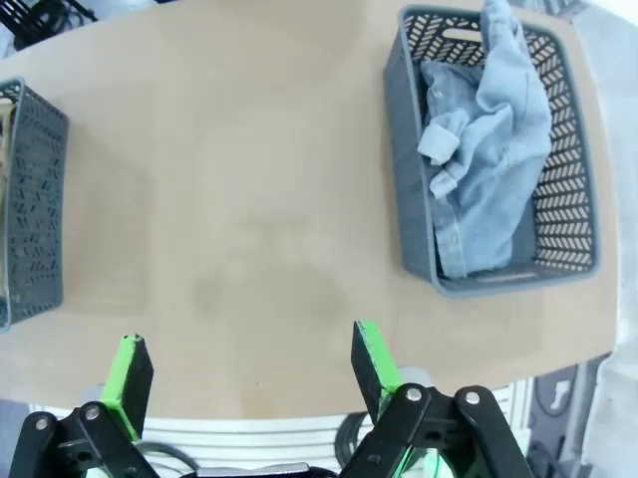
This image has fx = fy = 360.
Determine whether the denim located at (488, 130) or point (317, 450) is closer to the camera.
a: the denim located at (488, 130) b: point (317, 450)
a: the denim located at (488, 130)
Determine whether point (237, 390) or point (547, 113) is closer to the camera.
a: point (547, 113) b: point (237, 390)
a: point (547, 113)
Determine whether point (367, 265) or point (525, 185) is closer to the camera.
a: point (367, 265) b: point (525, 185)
b: point (525, 185)
